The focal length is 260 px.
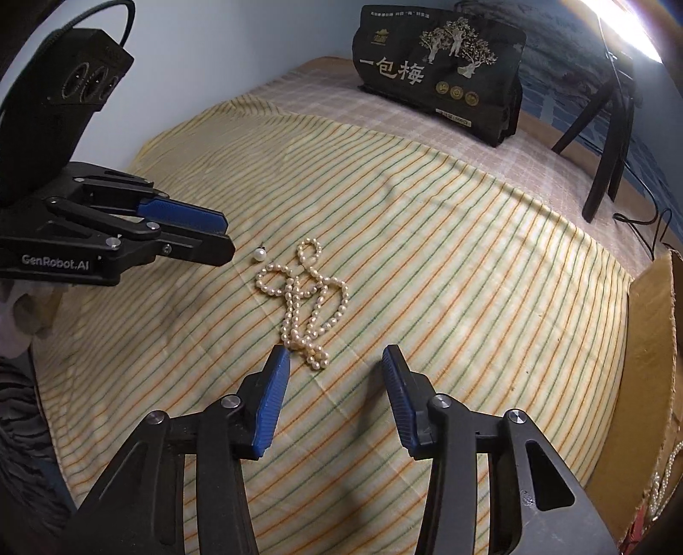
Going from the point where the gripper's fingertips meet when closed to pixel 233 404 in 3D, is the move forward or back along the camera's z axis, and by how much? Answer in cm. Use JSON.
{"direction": "back", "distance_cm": 5.4}

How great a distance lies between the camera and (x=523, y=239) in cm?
15.3

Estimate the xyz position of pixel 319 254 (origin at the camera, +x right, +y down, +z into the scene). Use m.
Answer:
(-0.010, -0.018, 0.164)

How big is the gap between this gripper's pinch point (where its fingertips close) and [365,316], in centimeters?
2.7

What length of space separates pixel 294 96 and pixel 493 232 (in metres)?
0.340

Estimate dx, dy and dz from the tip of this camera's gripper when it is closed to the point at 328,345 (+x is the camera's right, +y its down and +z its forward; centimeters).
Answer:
(-0.5, -0.5, 0.6)

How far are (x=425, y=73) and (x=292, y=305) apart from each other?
29.6cm

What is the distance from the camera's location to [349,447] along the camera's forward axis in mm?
108

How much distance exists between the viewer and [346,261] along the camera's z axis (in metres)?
0.160

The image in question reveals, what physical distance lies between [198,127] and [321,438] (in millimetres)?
410

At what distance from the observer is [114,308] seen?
0.541 ft

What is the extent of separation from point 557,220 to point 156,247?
0.274 m

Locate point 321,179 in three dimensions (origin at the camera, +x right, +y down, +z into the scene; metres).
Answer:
(-0.012, -0.084, 0.202)

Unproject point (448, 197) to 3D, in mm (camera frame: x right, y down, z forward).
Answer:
(85, -66, 179)

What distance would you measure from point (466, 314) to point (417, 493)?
0.099 meters

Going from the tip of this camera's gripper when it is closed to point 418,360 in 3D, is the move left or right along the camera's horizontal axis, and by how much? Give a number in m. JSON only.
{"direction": "right", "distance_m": 0.041}

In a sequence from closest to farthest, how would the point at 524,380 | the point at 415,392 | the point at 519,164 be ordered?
the point at 415,392
the point at 524,380
the point at 519,164

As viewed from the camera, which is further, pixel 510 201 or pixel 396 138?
pixel 396 138

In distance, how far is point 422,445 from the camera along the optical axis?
62mm

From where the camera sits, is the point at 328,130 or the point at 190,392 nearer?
the point at 190,392

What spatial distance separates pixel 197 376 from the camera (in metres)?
0.134

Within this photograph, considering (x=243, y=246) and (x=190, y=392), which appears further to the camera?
(x=243, y=246)

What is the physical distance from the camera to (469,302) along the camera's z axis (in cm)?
13.8

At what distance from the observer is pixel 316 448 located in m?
0.109

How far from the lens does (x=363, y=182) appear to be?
0.639 ft

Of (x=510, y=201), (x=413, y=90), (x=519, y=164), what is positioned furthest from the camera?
(x=413, y=90)

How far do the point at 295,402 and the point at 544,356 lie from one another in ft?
0.470
